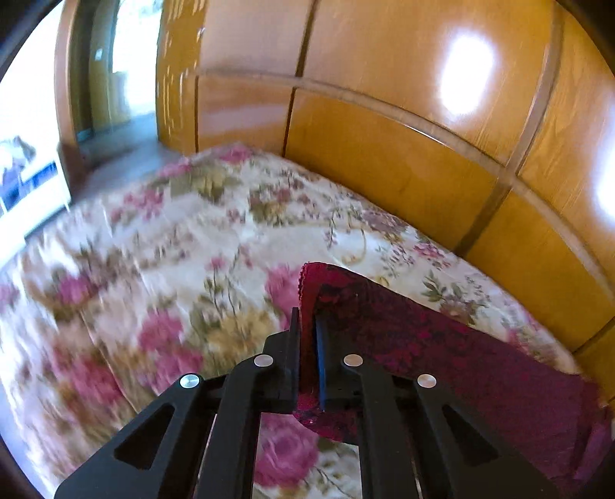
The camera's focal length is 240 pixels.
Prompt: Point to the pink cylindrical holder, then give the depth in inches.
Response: The camera can't see the pink cylindrical holder from here.

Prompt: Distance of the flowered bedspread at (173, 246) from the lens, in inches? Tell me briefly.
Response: The camera is 7.9 inches from the flowered bedspread at (173, 246).

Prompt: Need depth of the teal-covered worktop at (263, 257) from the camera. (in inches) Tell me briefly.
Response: No teal-covered worktop in view, so I can't say.

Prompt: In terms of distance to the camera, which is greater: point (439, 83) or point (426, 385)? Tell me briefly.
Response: Point (439, 83).

